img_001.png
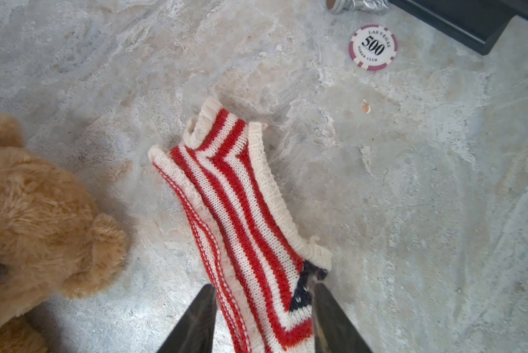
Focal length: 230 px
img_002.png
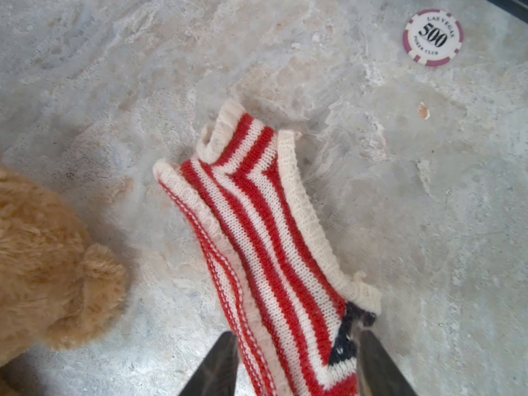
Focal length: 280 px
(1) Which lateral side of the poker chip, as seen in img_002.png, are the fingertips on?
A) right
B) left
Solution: B) left
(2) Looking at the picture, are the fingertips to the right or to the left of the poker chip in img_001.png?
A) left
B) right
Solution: A) left
